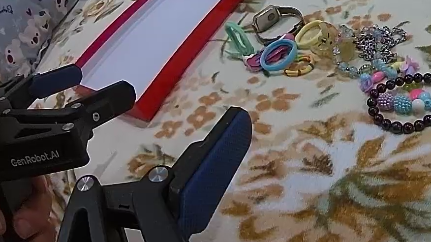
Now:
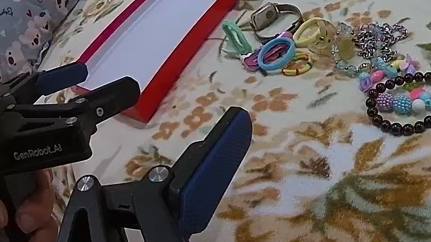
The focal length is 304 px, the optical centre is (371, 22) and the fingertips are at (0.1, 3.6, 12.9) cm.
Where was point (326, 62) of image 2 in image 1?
[327, 64]
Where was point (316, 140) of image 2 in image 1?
[319, 138]
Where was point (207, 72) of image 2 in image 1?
[209, 73]
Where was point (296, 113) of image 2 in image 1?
[299, 112]
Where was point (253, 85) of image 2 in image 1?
[255, 85]
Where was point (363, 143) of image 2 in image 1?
[365, 141]
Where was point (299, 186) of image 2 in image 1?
[303, 182]
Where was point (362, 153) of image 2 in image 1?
[364, 150]
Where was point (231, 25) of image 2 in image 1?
[233, 26]
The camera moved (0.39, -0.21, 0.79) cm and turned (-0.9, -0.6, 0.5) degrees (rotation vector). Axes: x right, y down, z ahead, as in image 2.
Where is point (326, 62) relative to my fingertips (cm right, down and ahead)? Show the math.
Match in image 1: (327, 64)
Lens distortion: small
Without the rotation = (327, 64) rotated by (0.9, 0.6, -0.5) degrees = (331, 59)
Parallax in x = 331 - 326 = 5 px, too small to triangulate
Depth by eye ≈ 27.1 cm
Right of the camera = (x - centre x) × depth / focal length = (326 - 371) × 27.1 / 304 = -4.0 cm
Down from the camera = (y - centre y) × depth / focal length = (62 - 22) × 27.1 / 304 = 3.6 cm
Offset = (right, down, depth) - fingertips = (-4.0, 3.6, 27.1) - (0.1, 3.6, 12.9) = (-4.1, 0.0, 14.2) cm
Is that point where the fingertips would close? no
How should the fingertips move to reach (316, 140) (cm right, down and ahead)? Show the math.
Match in image 1: (319, 138)
Lens distortion: small
Without the rotation = (319, 138) rotated by (0.9, 0.6, -0.5) degrees = (324, 133)
Parallax in x = 324 - 316 = 8 px, too small to triangulate
Depth by eye ≈ 19.4 cm
Right of the camera ≈ -3.8 cm
Down from the camera ≈ 8.1 cm
Offset = (right, down, depth) - fingertips = (-3.8, 8.1, 19.4) - (0.1, 3.6, 12.9) = (-3.9, 4.5, 6.5) cm
Is that point where the fingertips would close? no
